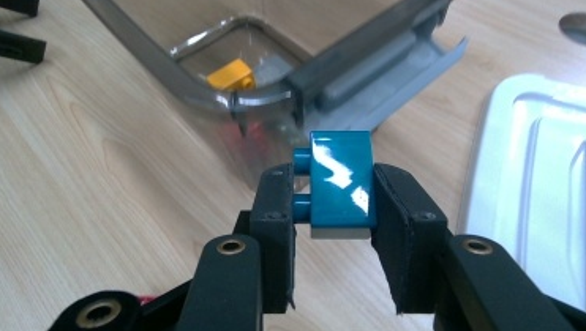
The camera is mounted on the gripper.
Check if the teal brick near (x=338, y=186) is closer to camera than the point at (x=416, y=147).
Yes
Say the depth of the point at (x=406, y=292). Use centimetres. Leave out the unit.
7.6
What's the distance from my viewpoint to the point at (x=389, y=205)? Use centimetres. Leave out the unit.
8.3
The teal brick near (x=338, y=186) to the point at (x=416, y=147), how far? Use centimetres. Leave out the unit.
18.7
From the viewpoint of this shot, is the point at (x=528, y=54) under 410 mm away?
Yes
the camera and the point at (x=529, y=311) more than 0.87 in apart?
Yes
